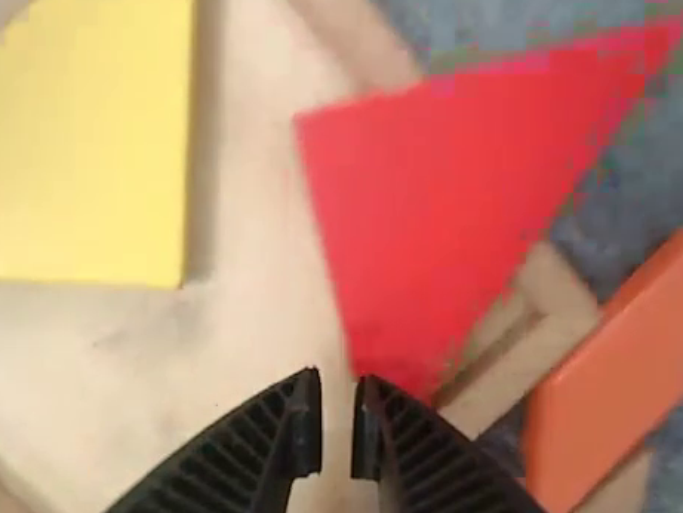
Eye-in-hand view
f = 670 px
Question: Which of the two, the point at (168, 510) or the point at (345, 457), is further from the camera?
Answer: The point at (345, 457)

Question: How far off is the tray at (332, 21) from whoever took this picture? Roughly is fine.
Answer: 5 inches

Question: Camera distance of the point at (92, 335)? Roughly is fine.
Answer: 5 inches

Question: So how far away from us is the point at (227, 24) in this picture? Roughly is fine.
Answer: 5 inches

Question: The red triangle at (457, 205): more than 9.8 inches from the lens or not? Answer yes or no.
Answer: No

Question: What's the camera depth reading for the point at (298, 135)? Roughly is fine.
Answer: 5 inches

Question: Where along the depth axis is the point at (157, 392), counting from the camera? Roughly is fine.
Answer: 5 inches

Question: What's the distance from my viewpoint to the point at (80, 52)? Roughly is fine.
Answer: 5 inches

